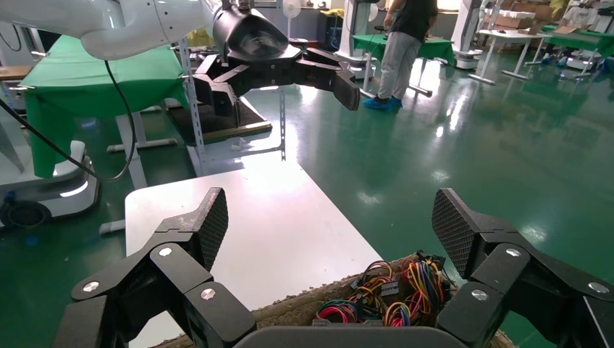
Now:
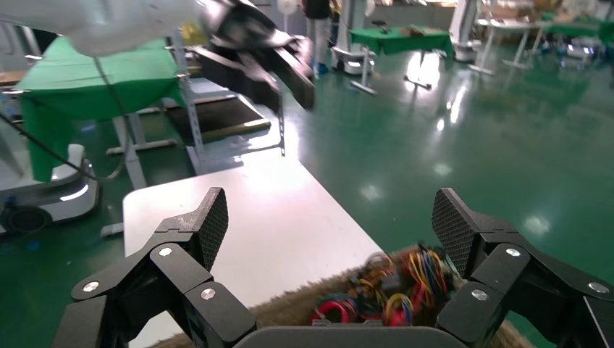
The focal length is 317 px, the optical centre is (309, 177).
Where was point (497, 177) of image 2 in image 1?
[495, 185]
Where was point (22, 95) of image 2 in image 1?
[27, 91]
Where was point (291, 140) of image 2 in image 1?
[291, 143]
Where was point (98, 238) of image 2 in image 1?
[97, 235]
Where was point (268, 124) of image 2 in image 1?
[269, 126]
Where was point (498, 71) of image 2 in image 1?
[498, 80]
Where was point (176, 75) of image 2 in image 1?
[180, 76]
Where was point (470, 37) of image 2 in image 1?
[471, 46]
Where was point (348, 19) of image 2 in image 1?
[351, 25]
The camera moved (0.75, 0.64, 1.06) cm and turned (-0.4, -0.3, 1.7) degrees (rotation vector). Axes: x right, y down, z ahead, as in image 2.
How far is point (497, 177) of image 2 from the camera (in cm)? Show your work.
Match in image 1: (495, 185)
Lens distortion: small
With the camera's turn undone = (495, 185) rotated by (0.4, 0.3, -1.7) degrees = (497, 177)
Disparity in x = 497 − 497 = 0 px, too small to triangulate
Estimated depth ≈ 229.1 cm
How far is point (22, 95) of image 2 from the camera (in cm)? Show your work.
Match in image 1: (27, 91)
Lens distortion: small
With the camera's turn undone = (27, 91) rotated by (0.4, 0.3, -1.7) degrees = (27, 97)
Disparity in x = 27 − 22 = 5 px, too small to triangulate
Estimated depth ≈ 106.6 cm
